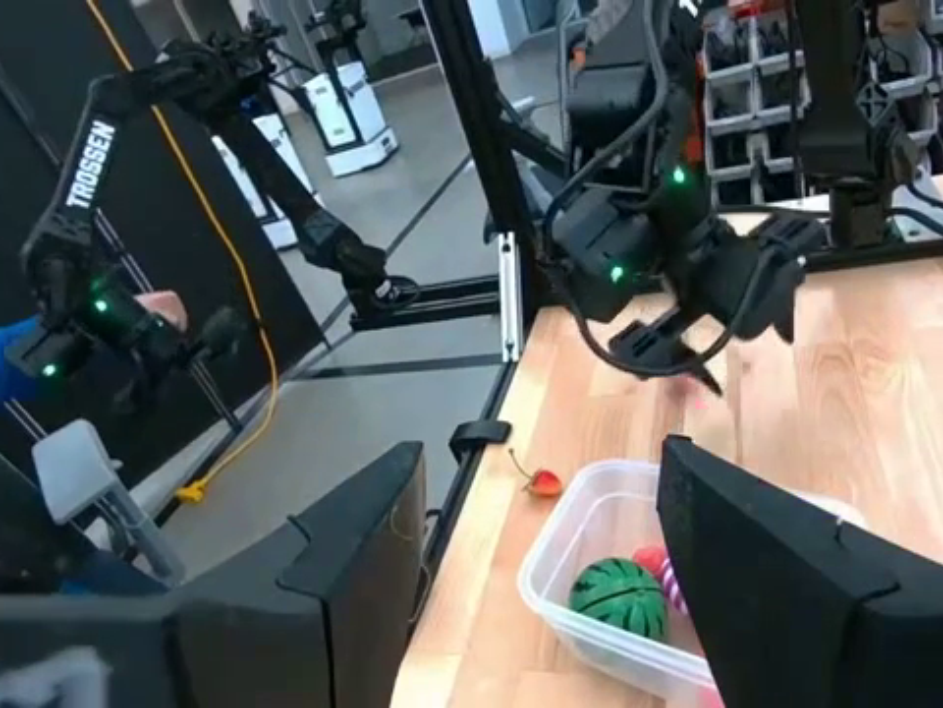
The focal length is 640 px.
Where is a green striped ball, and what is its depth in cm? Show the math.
Location: (617, 592)
Opposite edges: (577, 578), (665, 608)
Apparent size = sqrt((665 - 577)^2 + (608 - 578)^2) = 93 px
True size: about 5.3 cm
Depth = focal length * true size / apparent size = 640 * 5.3 / 93 = 36.5 cm
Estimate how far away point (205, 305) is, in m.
2.373
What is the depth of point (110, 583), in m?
0.997
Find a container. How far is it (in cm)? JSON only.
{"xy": [604, 520], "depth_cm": 42.8}
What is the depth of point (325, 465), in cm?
206.2
